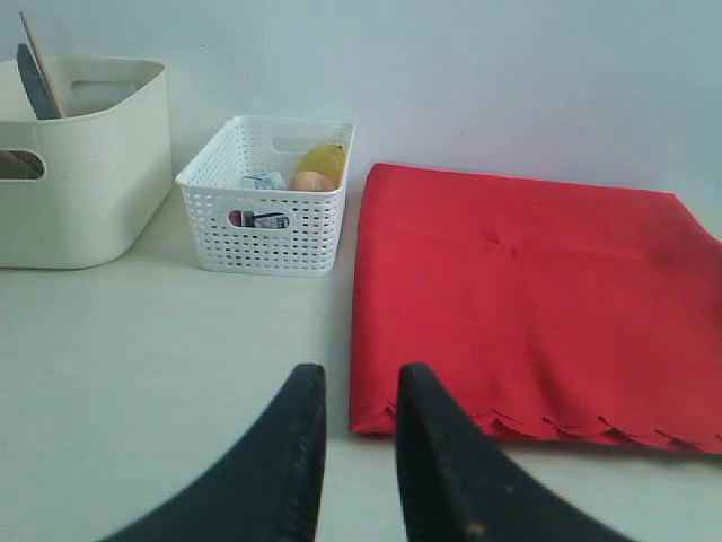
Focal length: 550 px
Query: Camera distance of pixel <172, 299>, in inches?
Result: Looks like 18.8 inches.
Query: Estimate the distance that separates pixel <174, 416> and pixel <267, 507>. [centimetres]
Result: About 32.6 centimetres, straight-line.
